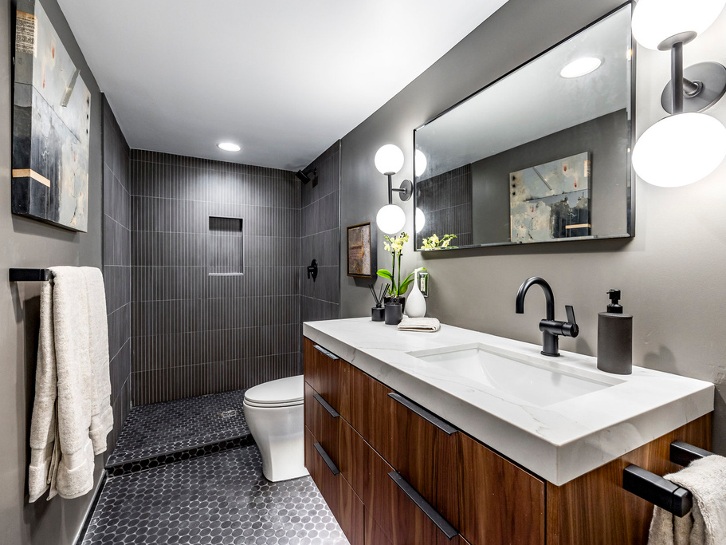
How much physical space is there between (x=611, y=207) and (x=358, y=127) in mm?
1832

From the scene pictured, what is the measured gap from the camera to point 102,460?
1991 mm

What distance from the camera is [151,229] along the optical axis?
3029 millimetres

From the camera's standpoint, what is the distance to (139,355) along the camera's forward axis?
3.01 m

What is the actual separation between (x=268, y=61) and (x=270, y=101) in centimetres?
42

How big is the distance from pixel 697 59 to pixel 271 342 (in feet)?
11.1

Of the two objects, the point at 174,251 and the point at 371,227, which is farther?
the point at 174,251

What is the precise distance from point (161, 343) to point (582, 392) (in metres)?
3.22

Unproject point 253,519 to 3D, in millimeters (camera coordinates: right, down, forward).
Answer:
(-555, 1236, 1760)

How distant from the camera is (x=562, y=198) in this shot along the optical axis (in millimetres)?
1148

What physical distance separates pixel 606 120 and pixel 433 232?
2.71 feet

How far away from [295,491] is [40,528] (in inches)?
45.1

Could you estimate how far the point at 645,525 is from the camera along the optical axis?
2.30ft

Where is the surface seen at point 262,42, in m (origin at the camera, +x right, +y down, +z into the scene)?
(-0.45, -1.03, 1.58)

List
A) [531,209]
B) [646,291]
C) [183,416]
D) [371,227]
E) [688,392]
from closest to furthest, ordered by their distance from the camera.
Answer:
[688,392], [646,291], [531,209], [371,227], [183,416]

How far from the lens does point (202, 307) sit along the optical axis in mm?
3241

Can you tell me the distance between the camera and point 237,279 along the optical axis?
3368mm

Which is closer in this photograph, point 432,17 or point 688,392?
point 688,392

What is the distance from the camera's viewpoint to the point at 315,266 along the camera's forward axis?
325 centimetres

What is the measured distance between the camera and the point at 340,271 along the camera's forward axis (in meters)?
2.73

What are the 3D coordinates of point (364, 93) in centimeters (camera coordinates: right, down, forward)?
(1, -103, 204)

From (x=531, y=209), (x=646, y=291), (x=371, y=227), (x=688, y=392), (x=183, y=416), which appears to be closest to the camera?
(x=688, y=392)

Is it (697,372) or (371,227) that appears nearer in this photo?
(697,372)
